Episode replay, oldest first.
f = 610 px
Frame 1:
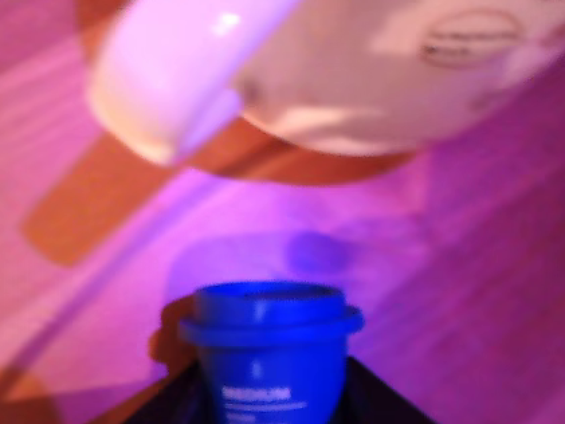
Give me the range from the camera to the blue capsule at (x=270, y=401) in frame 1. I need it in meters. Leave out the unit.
0.105
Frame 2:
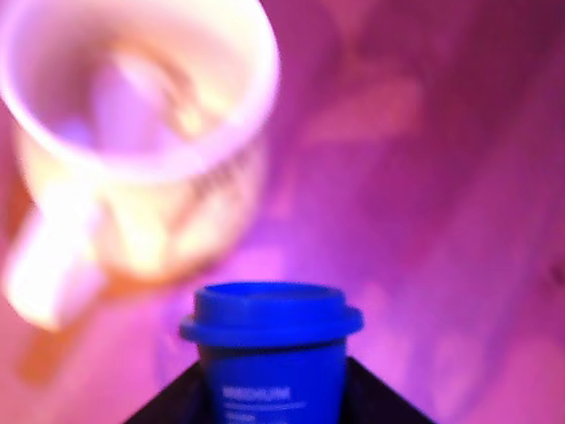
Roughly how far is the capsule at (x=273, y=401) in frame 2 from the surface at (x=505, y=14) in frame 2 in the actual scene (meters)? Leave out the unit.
0.295
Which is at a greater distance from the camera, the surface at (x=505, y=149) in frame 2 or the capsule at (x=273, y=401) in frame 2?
surface at (x=505, y=149) in frame 2
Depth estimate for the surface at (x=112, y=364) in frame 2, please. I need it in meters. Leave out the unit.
0.231
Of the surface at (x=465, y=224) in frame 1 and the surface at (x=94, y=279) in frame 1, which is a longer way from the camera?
surface at (x=465, y=224) in frame 1
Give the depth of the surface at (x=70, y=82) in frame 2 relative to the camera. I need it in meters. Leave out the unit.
0.217
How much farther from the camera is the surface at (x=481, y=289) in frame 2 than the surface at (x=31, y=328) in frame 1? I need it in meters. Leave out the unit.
0.146
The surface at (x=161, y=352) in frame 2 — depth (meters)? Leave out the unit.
0.236
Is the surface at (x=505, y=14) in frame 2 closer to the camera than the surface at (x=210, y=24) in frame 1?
no
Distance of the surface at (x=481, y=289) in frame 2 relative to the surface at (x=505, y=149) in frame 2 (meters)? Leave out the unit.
0.073
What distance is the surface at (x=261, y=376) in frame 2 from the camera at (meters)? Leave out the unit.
0.098
